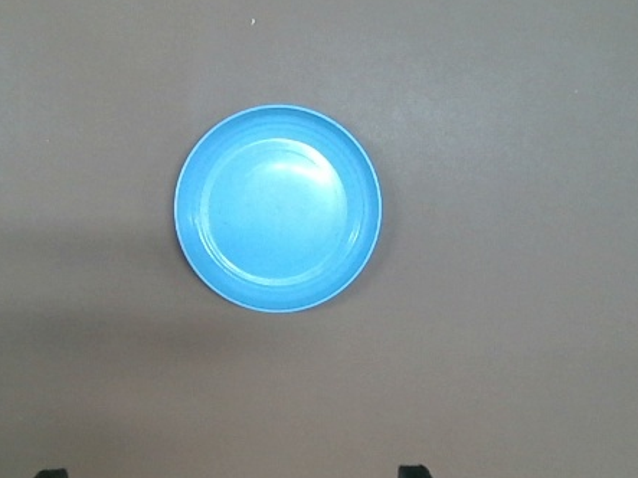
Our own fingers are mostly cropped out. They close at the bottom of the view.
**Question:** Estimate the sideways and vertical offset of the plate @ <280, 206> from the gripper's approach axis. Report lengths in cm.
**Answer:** Move 2.3 cm to the right and 8.1 cm up.

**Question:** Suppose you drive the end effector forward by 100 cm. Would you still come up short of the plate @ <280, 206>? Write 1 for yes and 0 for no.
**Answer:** 0

